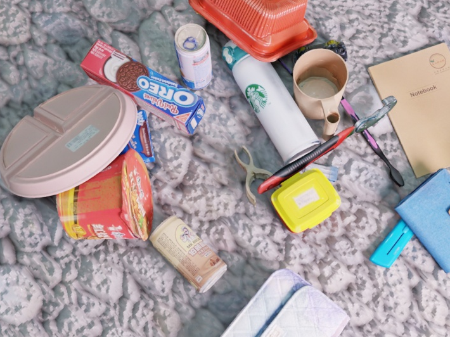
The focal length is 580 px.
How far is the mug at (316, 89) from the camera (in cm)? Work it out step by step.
Opposite edges: (339, 55), (323, 138)
Real span ≈ 13.5 cm
Span in the image = √((339 - 323)² + (138 - 55)²) = 85 px
Depth = focal length · real span / span in the image = 580 · 13.5 / 85 = 92.1 cm
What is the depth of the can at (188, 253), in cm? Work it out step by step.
Opposite edges: (159, 224), (216, 281)
Real span ≈ 12.3 cm
Span in the image = √((216 - 159)² + (281 - 224)²) = 81 px
Depth = focal length · real span / span in the image = 580 · 12.3 / 81 = 88.1 cm
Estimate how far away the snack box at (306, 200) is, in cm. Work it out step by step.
Opposite edges: (279, 216), (331, 183)
Real span ≈ 9.5 cm
Span in the image = √((331 - 279)² + (216 - 183)²) = 62 px
Depth = focal length · real span / span in the image = 580 · 9.5 / 62 = 88.9 cm
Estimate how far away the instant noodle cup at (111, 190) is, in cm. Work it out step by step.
Opposite edges: (56, 195), (152, 195)
Real span ≈ 14.4 cm
Span in the image = 152 - 56 = 96 px
Depth = focal length · real span / span in the image = 580 · 14.4 / 96 = 87.0 cm
